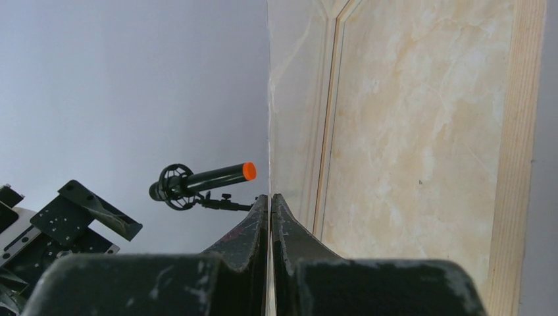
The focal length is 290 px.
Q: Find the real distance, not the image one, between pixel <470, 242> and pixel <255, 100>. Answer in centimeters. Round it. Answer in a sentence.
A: The distance from pixel <470, 242> to pixel <255, 100> is 59 cm.
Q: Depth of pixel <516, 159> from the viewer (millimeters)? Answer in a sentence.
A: The camera is separated from pixel <516, 159> by 120 mm.
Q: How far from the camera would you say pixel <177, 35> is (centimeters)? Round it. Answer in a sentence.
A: Pixel <177, 35> lies at roughly 62 cm from the camera.
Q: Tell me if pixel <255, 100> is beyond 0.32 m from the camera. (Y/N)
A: Y
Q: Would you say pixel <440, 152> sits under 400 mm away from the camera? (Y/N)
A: Y
